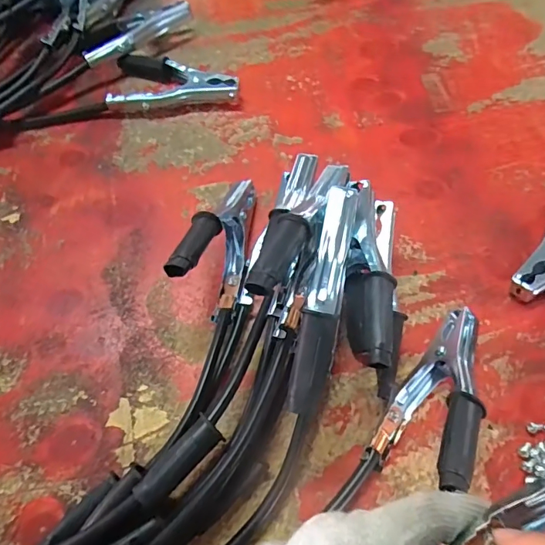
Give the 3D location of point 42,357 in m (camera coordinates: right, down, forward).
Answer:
(-0.183, 0.067, 0.350)

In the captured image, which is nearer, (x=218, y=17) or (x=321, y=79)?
(x=321, y=79)

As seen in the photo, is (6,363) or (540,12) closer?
(6,363)

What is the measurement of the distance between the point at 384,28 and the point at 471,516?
539 mm

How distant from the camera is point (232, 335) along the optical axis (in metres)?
0.343

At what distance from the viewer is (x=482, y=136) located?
456mm

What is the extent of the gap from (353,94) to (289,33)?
130 millimetres

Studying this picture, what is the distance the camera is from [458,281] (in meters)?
0.377

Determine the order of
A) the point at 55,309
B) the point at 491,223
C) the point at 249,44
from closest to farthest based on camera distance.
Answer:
the point at 55,309 → the point at 491,223 → the point at 249,44

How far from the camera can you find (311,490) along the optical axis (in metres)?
0.300

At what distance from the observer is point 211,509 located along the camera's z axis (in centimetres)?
28.0

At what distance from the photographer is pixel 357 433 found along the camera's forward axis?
1.047ft

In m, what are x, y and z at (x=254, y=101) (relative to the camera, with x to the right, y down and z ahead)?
(-0.020, -0.188, 0.483)

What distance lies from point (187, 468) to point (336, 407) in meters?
0.115

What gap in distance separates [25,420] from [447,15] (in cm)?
63.4

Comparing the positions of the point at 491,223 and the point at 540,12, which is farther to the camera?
the point at 540,12

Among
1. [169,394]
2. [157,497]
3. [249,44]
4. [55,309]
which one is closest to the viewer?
[157,497]

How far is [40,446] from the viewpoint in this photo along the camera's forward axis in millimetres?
317

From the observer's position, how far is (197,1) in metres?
0.576

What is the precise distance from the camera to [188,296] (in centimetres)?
37.3

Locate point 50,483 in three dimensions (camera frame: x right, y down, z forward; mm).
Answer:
(-155, 147, 306)

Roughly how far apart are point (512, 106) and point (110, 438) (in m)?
0.510

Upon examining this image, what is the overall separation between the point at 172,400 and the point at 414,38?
49.3cm
